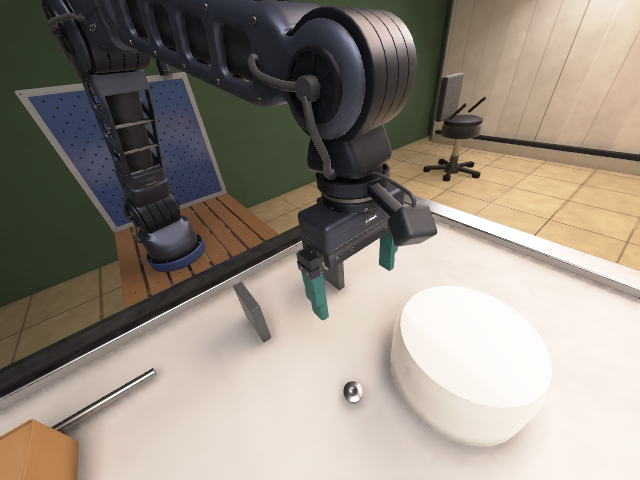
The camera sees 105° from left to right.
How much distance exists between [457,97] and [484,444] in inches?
144.61

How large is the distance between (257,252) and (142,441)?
1.763 feet

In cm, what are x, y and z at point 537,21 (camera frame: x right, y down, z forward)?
(264.4, -265.6, 300.7)

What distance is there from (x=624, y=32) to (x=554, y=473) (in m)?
4.35

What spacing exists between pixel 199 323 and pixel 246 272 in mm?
202

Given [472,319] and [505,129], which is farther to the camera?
[505,129]

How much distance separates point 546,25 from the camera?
116.72 inches

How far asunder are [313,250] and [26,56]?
2.67 meters

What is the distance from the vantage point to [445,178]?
315.0 centimetres

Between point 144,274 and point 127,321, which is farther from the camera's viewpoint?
point 144,274

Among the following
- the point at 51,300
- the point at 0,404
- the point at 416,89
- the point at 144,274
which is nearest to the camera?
the point at 0,404

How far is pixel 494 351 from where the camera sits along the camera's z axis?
0.43 metres

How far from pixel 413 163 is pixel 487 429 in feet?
12.69

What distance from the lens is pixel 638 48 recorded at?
254.9 centimetres

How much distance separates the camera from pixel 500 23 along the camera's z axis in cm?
326.6

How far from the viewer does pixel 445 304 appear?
514mm

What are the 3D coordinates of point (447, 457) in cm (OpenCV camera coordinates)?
(22.0, 37.6, 42.8)

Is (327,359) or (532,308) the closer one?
(327,359)

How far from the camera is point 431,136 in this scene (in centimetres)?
482.1

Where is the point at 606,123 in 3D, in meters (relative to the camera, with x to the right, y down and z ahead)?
(3.386, -1.377, 2.924)

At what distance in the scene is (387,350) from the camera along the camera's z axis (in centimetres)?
59.1

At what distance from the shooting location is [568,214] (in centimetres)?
234.7

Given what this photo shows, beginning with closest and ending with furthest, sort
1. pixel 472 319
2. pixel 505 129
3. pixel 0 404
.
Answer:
1. pixel 472 319
2. pixel 0 404
3. pixel 505 129
